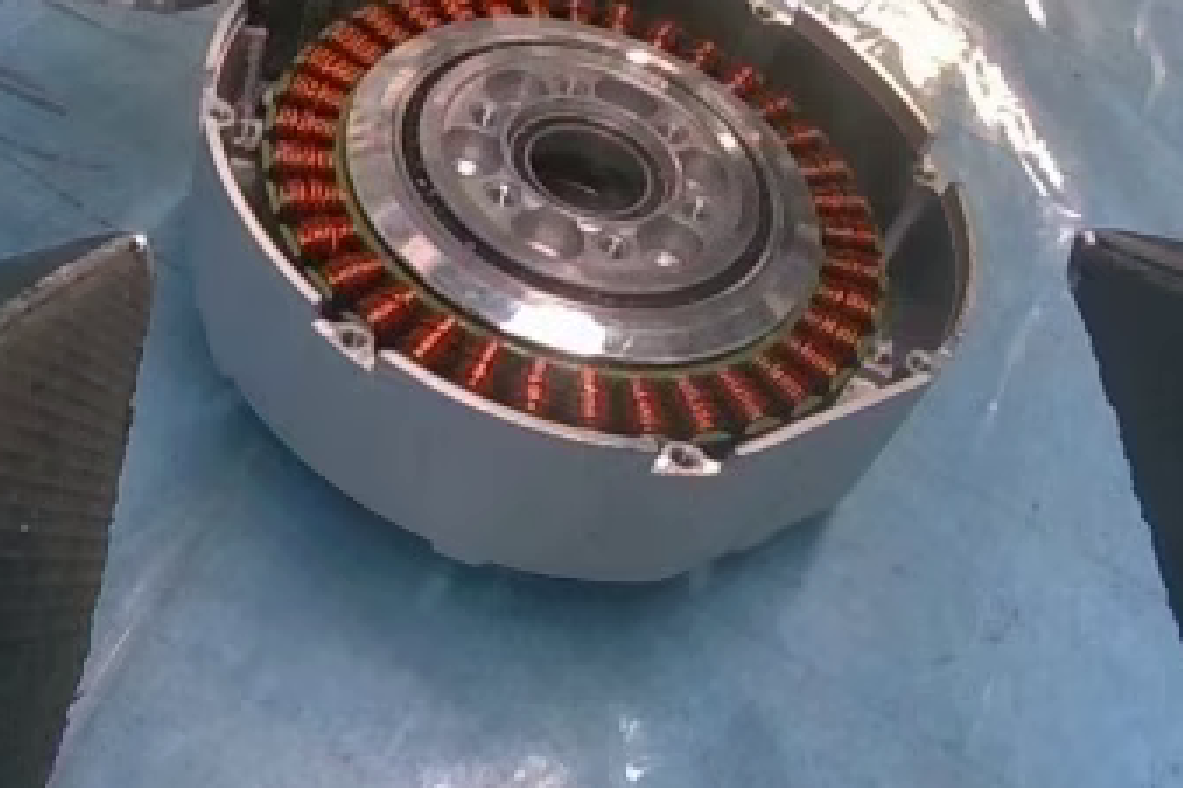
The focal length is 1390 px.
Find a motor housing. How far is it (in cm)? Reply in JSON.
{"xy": [505, 471], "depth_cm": 12.8}
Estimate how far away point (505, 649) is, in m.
0.148
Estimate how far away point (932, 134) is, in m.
0.172
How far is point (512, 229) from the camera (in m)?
0.149
